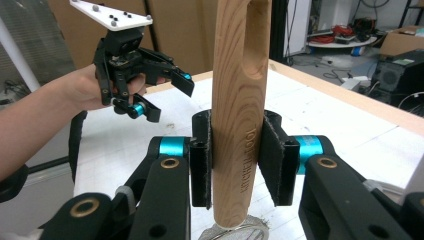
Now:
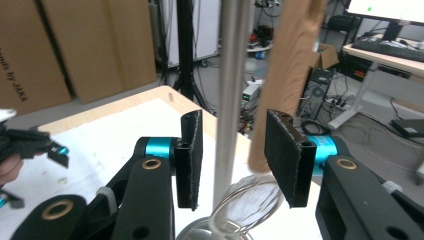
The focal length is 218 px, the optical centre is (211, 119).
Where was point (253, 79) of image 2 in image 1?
[350, 76]
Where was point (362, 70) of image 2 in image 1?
out of view
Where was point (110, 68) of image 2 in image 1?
[198, 63]
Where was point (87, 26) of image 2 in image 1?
[182, 23]
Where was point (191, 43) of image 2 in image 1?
[283, 29]
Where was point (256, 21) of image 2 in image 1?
[352, 14]
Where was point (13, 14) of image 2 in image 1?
hidden
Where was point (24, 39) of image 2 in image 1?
hidden
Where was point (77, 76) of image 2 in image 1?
hidden
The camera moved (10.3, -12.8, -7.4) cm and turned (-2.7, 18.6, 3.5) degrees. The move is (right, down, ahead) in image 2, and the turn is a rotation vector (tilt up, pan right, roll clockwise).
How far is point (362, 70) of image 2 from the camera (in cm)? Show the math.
In image 1: out of view, so can't triangulate
Depth by eye ≈ 243.2 cm
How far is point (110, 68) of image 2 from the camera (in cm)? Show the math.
In image 1: (198, 63)
Lens distortion: small
With the camera's turn undone = (198, 63) rotated by (2.7, -18.6, -3.5) degrees = (118, 50)
Disparity in y = 50 − 68 = -18 px
Pixels from centre = 50 − 119 = -69 px
Depth = (focal length × move down − pixels from centre × move ahead) ÷ disparity = (218 × (-12.8) − (-69) × (-7.4)) ÷ (-18) = (-2790.4 − 510.6) ÷ (-18) = -3301 ÷ (-18) = 183.4 cm
